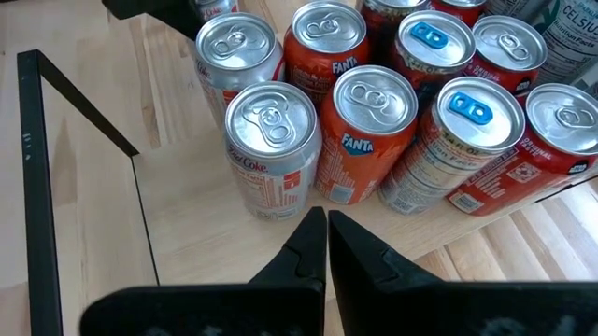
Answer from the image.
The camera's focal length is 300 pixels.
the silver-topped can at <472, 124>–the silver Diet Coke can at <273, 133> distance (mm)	116
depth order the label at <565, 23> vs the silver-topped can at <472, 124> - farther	label
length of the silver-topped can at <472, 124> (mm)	124
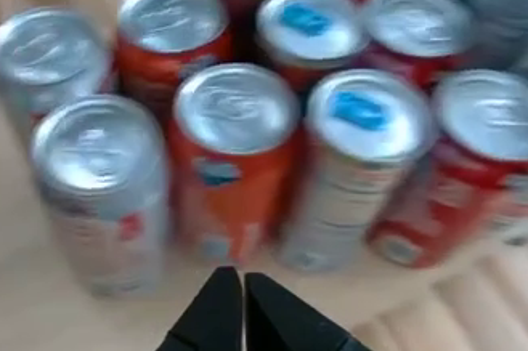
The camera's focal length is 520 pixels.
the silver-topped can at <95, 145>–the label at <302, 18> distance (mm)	122
